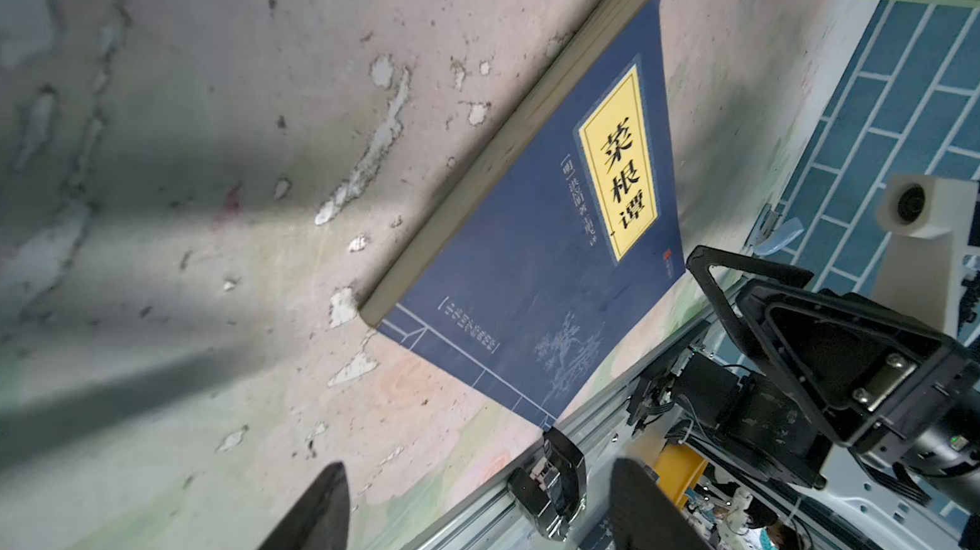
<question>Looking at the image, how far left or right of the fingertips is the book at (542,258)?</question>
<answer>right: 2.5 centimetres</answer>
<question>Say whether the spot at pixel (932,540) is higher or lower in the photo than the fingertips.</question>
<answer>lower</answer>
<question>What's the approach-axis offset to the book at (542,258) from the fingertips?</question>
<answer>about 7.2 centimetres</answer>
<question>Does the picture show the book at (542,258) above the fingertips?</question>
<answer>yes</answer>
